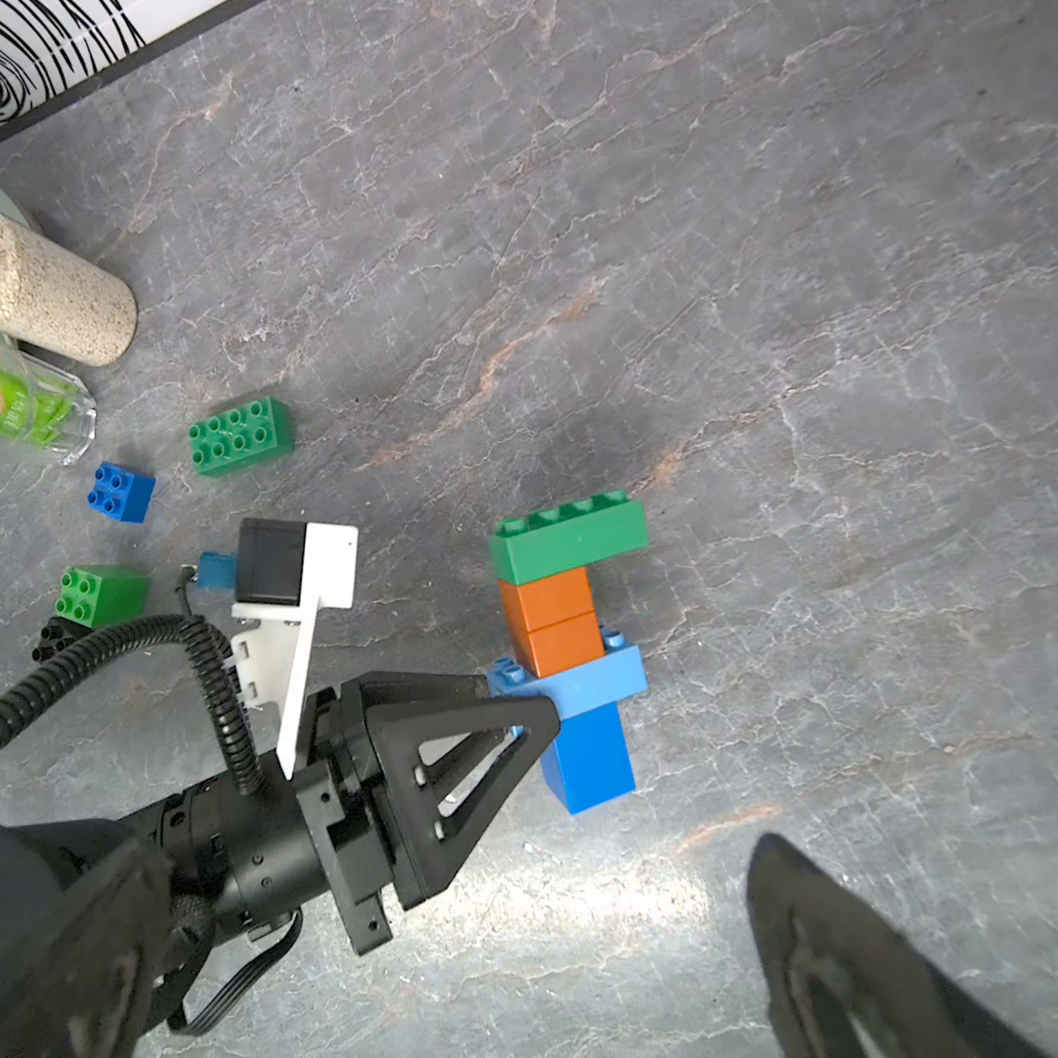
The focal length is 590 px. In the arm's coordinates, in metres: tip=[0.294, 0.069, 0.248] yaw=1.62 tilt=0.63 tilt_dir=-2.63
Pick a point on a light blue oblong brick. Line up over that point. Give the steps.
Light blue oblong brick: pixel (605, 683)
Spot straight below the gripper: (599, 670)
Gap right in the picture ≈ 0.008 m
Gap up in the picture ≈ 0.003 m
Picture right, in the arm's axes = (cos(yaw), sin(yaw)) = (cos(1.62), sin(1.62)) = (-0.049, 0.999)
Picture up, in the arm's axes = (-sin(yaw), cos(yaw)) = (-0.999, -0.049)
Move = gap right × picture right + gap up × picture up = 0.008 × (-0.049, 0.999) + 0.003 × (-0.999, -0.049) = (-0.003, 0.008) m
New position = tip + move = (0.294, 0.069) + (-0.003, 0.008) = (0.291, 0.077) m
Length of the move = √((-0.003)² + 0.008²) = 0.009 m
Lined up before moving (within 0.02 m)? 0.009 < 0.02, so yes
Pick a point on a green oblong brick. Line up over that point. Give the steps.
Green oblong brick: pixel (570, 546)
Spot straight below the gripper: (599, 670)
Gap right in the picture ≈ -0.004 m
Gap up in the picture ≈ 0.058 m
Picture right, in the arm's axes = (cos(yaw), sin(yaw)) = (cos(1.62), sin(1.62)) = (-0.049, 0.999)
Picture up, in the arm's axes = (-sin(yaw), cos(yaw)) = (-0.999, -0.049)
Move = gap right × picture right + gap up × picture up = -0.004 × (-0.049, 0.999) + 0.058 × (-0.999, -0.049) = (-0.058, -0.007) m
New position = tip + move = (0.294, 0.069) + (-0.058, -0.007) = (0.236, 0.062) m
Length of the move = √((-0.058)² + (-0.007)²) = 0.058 m
Lined up before moving (within 0.02 m)? 0.058 ≥ 0.02, so no
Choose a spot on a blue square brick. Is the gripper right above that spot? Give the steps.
Blue square brick: pixel (594, 759)
Spot straight below the gripper: (599, 670)
Gap right in the picture ≈ 0.003 m
Gap up in the picture ≈ -0.029 m
Picture right, in the arm's axes = (cos(yaw), sin(yaw)) = (cos(1.62), sin(1.62)) = (-0.049, 0.999)
Picture up, in the arm's axes = (-sin(yaw), cos(yaw)) = (-0.999, -0.049)
Move = gap right × picture right + gap up × picture up = 0.003 × (-0.049, 0.999) + (-0.029) × (-0.999, -0.049) = (0.029, 0.004) m
New position = tip + move = (0.294, 0.069) + (0.029, 0.004) = (0.323, 0.073) m
Length of the move = √(0.029² + 0.004²) = 0.029 m
Lined up (within 0.02 m)? 0.029 ≥ 0.02, so no
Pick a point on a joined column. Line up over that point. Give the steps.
Joined column: pixel (570, 642)
Spot straight below the gripper: (599, 670)
Gap right in the picture ≈ -0.005 m
Gap up in the picture ≈ 0.020 m
Picture right, in the arm's axes = (cos(yaw), sin(yaw)) = (cos(1.62), sin(1.62)) = (-0.049, 0.999)
Picture up, in the arm's axes = (-sin(yaw), cos(yaw)) = (-0.999, -0.049)
Move = gap right × picture right + gap up × picture up = -0.005 × (-0.049, 0.999) + 0.020 × (-0.999, -0.049) = (-0.020, -0.006) m
New position = tip + move = (0.294, 0.069) + (-0.020, -0.006) = (0.274, 0.063) m
Length of the move = √((-0.020)² + (-0.006)²) = 0.021 m
Lined up before moving (within 0.02 m)? 0.021 ≥ 0.02, so no
